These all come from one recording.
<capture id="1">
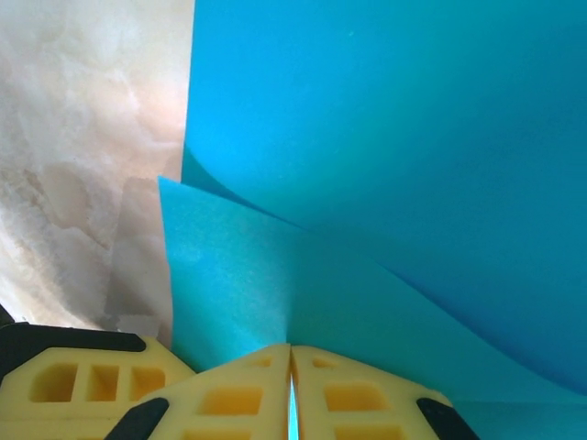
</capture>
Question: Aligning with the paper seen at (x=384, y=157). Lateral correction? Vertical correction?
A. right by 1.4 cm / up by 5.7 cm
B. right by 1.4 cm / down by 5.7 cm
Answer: A

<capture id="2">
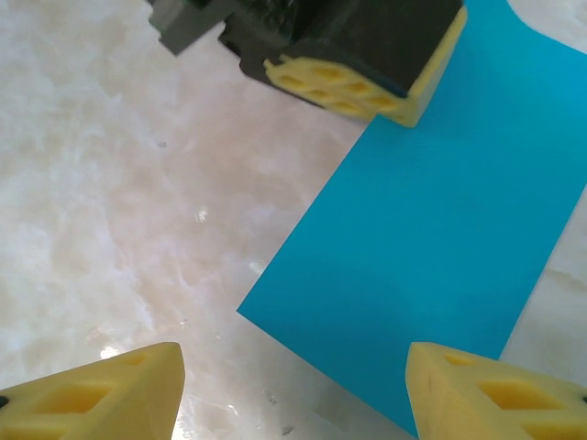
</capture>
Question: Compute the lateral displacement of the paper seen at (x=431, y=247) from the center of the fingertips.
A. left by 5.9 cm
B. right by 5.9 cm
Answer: B

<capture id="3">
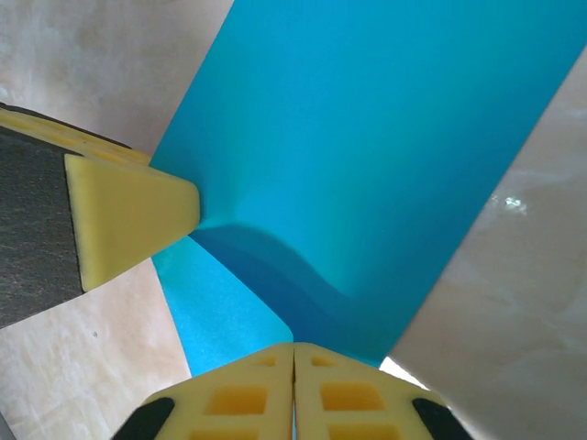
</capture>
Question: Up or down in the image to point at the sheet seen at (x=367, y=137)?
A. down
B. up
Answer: B

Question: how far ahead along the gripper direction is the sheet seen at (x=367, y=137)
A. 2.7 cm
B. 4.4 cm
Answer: A

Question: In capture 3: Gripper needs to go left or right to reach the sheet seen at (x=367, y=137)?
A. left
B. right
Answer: B

